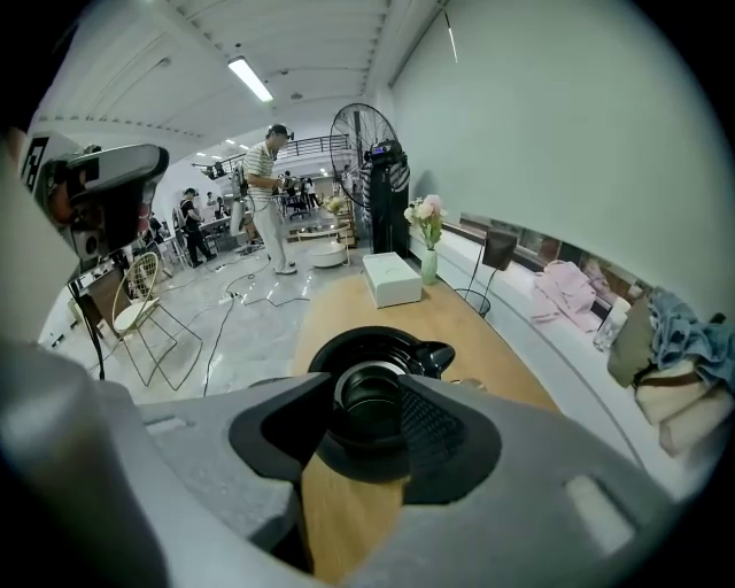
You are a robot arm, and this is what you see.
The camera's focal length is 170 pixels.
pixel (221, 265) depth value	2.60 m
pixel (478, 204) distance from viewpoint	1.08 m
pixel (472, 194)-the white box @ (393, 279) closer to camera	The white box @ (393, 279)
